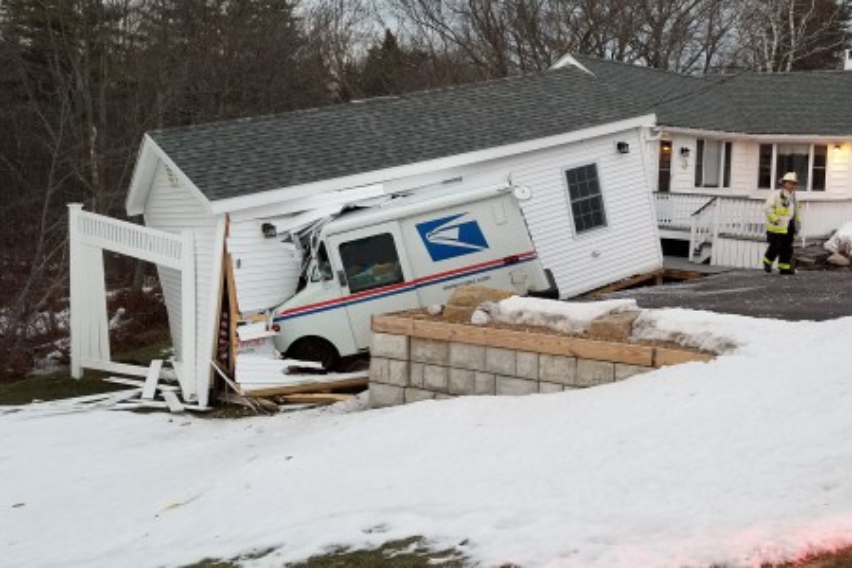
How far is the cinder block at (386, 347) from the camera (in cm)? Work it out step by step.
Endpoints: (369, 347), (408, 350)
Physical size ≈ 38.7 cm
Apparent size = √((408 - 369)² + (350 - 347)²) = 39 px
Focal length ≈ 1120 px
Distance = focal length · physical size / apparent size = 1120 · 38.7 / 39 = 1111.4 cm
